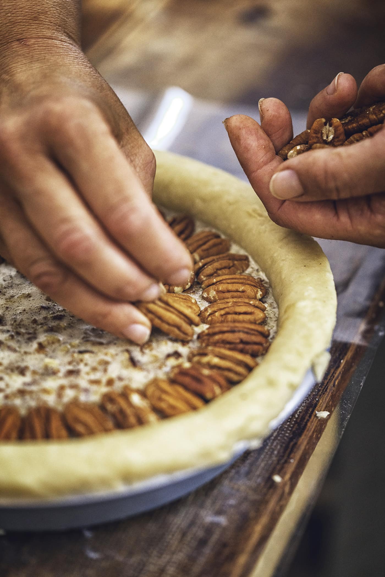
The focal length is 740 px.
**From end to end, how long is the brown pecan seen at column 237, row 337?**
0.031 metres.

